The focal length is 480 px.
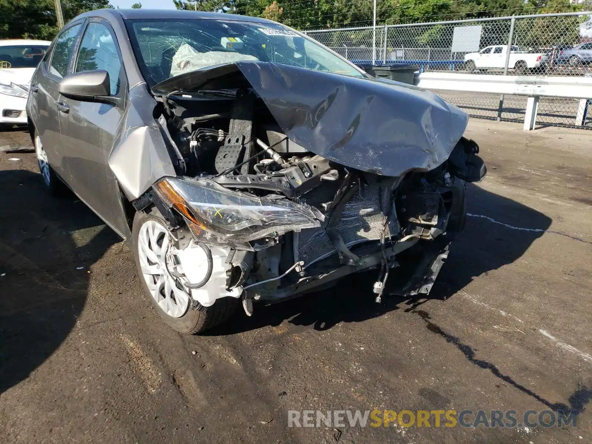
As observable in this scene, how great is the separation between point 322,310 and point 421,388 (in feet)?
3.10

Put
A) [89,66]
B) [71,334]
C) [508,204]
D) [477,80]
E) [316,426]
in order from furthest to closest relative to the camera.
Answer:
[477,80] > [508,204] > [89,66] > [71,334] > [316,426]

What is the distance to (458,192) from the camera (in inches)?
151

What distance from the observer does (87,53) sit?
13.0ft

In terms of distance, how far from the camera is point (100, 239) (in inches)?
177

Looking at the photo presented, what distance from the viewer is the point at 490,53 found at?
11055mm

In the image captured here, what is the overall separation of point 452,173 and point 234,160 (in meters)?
1.83

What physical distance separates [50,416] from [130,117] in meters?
1.70

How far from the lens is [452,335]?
10.00 feet

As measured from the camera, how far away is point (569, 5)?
11.7 meters

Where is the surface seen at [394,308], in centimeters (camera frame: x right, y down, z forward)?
(70, 61, 338)

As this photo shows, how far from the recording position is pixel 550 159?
7.30m

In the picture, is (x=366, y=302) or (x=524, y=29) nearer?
(x=366, y=302)

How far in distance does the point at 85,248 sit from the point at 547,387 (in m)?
3.73

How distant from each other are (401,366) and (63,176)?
11.5 ft

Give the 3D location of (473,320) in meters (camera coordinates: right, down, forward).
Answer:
(1.19, 0.66, 3.21)

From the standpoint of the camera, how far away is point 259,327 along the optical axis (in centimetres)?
312

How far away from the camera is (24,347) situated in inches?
115

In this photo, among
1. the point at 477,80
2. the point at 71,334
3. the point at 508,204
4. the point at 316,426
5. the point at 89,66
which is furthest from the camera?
the point at 477,80

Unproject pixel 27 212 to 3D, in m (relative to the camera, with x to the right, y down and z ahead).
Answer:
(-2.89, -0.10, 5.18)

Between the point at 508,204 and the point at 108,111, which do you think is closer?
the point at 108,111

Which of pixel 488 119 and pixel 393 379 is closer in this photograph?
pixel 393 379

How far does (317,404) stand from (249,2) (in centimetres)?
3011
